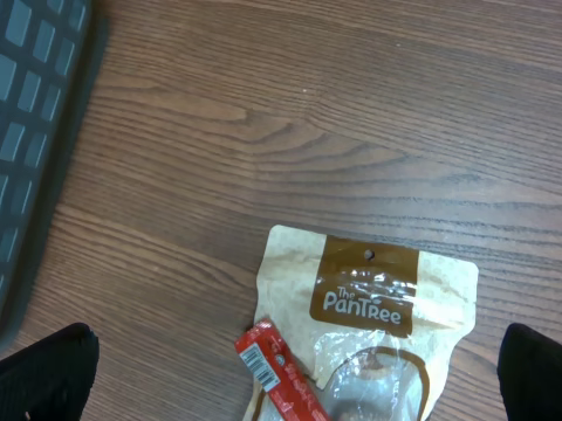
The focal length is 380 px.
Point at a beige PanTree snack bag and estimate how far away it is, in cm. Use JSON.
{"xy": [367, 303], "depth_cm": 27.5}
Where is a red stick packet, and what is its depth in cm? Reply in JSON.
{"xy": [262, 350], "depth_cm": 27.8}
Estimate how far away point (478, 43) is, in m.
0.292
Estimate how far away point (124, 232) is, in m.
0.320
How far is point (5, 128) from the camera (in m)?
0.247
